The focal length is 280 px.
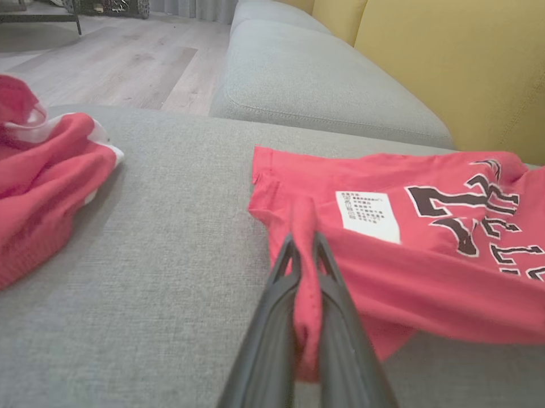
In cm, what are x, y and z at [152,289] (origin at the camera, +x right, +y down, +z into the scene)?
(-7.1, 5.2, 17.1)

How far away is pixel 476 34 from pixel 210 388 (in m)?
0.881

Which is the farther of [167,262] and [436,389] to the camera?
[167,262]

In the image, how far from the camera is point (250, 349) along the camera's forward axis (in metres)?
0.060

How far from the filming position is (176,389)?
0.442 feet

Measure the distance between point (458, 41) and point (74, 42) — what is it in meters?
2.097

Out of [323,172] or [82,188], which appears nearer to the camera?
[82,188]

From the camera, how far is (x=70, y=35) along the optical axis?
190.9cm

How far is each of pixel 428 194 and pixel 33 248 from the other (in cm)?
28.8

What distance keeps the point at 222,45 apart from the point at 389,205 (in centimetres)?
253.0

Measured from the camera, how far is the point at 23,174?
0.189 metres

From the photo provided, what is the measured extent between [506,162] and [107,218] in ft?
1.265

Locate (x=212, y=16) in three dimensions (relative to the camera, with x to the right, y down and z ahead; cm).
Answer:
(-65.3, -206.6, 316.8)

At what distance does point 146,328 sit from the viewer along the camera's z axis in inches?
6.07

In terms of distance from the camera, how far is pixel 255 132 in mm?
363

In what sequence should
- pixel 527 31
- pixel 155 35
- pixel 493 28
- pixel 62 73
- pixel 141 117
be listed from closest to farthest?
pixel 141 117, pixel 527 31, pixel 493 28, pixel 62 73, pixel 155 35

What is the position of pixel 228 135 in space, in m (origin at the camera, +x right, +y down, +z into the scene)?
(-0.052, -0.083, 0.344)

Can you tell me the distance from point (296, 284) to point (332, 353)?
0.070ft

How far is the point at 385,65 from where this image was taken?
105.8 centimetres

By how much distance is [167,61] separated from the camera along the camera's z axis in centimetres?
178.0

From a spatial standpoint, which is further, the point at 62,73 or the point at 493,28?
the point at 62,73

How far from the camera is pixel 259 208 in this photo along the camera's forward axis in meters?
0.214

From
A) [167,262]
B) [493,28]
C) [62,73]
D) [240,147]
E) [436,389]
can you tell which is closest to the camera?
[436,389]
